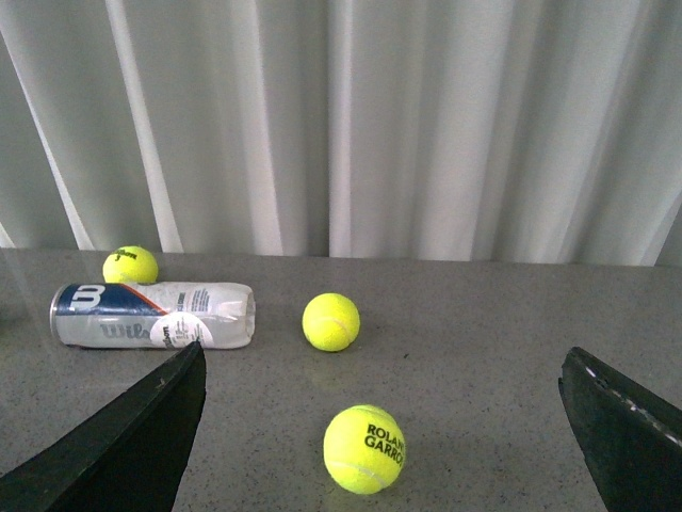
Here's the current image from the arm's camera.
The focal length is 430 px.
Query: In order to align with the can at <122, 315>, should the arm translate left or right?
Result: Left
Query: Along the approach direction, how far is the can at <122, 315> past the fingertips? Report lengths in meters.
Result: 0.301 meters
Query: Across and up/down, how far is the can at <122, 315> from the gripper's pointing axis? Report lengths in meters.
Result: Left 0.254 meters, then down 0.218 meters
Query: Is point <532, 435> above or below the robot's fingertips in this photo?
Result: Below
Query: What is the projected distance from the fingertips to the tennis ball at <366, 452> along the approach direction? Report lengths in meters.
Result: 0.133 meters
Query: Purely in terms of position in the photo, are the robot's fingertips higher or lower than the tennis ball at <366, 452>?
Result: Higher
